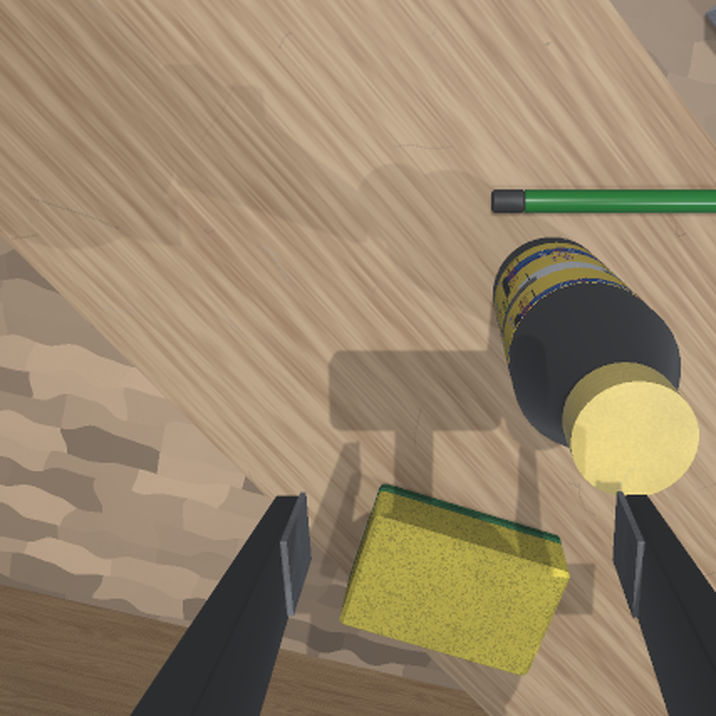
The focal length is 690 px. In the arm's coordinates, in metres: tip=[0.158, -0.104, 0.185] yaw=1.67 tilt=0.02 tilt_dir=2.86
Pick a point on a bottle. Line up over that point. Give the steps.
Bottle: at (594, 368)
Where the gripper would land: (455, 319)
Error right in the picture ≈ 0.034 m
Error up in the picture ≈ 0.023 m (as if seen from straight overhead; perspective puts the point's pixel below the landing spot)
Picture right, in the arm's axes = (cos(yaw), sin(yaw)) = (cos(1.67), sin(1.67)) = (-0.099, 0.995)
Picture up, in the arm's axes = (-sin(yaw), cos(yaw)) = (-0.995, -0.099)
Move = error right * picture right + error up * picture up = 0.034 * (-0.099, 0.995) + 0.023 * (-0.995, -0.099) = (-0.026, 0.032) m
Goal = tip + move = (0.158, -0.104) + (-0.026, 0.032) = (0.132, -0.072) m
Length of the move = sqrt((-0.026)^2 + 0.032^2) = 0.041 m
Lined up already (within 0.02 m)? 0.041 >= 0.02, so no
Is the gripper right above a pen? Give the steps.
Pen: at (644, 200)
Where the gripper would land: (455, 319)
Error right in the picture ≈ 0.078 m
Error up in the picture ≈ 0.053 m
Picture right, in the arm's axes = (cos(yaw), sin(yaw)) = (cos(1.67), sin(1.67)) = (-0.099, 0.995)
Picture up, in the arm's axes = (-sin(yaw), cos(yaw)) = (-0.995, -0.099)
Move = error right * picture right + error up * picture up = 0.078 * (-0.099, 0.995) + 0.053 * (-0.995, -0.099) = (-0.060, 0.072) m
Goal = tip + move = (0.158, -0.104) + (-0.060, 0.072) = (0.098, -0.032) m
Length of the move = sqrt((-0.060)^2 + 0.072^2) = 0.094 m
Lined up (within 0.02 m)? 0.094 >= 0.02, so no
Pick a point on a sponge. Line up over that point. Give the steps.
Sponge: at (455, 581)
Where the gripper would land: (455, 319)
Error right in the picture ≈ -0.002 m
Error up in the picture ≈ -0.112 m
Picture right, in the arm's axes = (cos(yaw), sin(yaw)) = (cos(1.67), sin(1.67)) = (-0.099, 0.995)
Picture up, in the arm's axes = (-sin(yaw), cos(yaw)) = (-0.995, -0.099)
Move = error right * picture right + error up * picture up = -0.002 * (-0.099, 0.995) + (-0.112) * (-0.995, -0.099) = (0.112, 0.009) m
Goal = tip + move = (0.158, -0.104) + (0.112, 0.009) = (0.270, -0.095) m
Length of the move = sqrt(0.112^2 + 0.009^2) = 0.112 m
Lined up already (within 0.02 m)? 0.112 >= 0.02, so no
